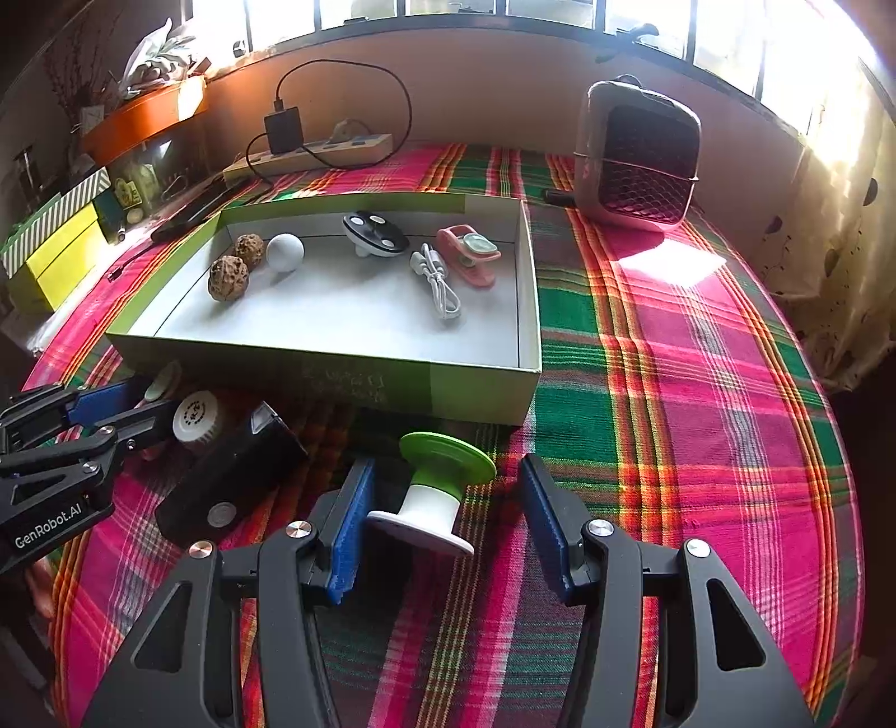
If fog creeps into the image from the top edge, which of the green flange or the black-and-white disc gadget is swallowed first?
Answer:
The black-and-white disc gadget
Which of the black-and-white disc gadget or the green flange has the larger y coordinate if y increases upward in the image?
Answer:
The black-and-white disc gadget
